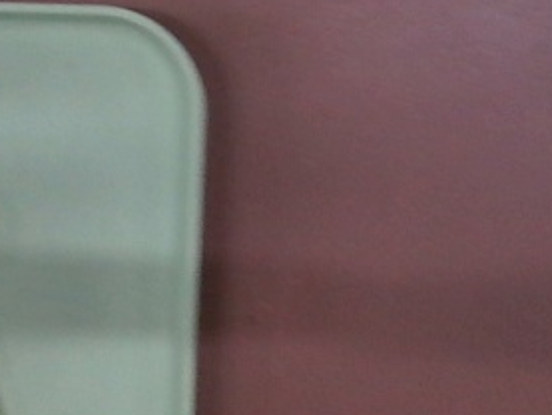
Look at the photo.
The spot at (210, 412) closer than 20 inches to the lens?
yes
Tell me how far into the scene the spot at (248, 278) sits, measured from the camera. Reply in plain English.
The camera is separated from the spot at (248, 278) by 11.0 inches.
Let me know the depth of the spot at (519, 240). Reply in plain English.
Looking through the camera, the spot at (519, 240) is about 11.0 inches away.
Is the separation between the spot at (549, 78) and the camera under 6 inches?
no
I'd like the distance from the camera to the spot at (495, 336). Reply in plain English.
The depth at the spot at (495, 336) is 11.3 inches.
Any idea how far the spot at (210, 412) is from the spot at (515, 402)? Reply in plain English.
The direct distance between the spot at (210, 412) and the spot at (515, 402) works out to 4.4 inches.
In this image, is the spot at (353, 90) over 8 inches away from the camera?
yes
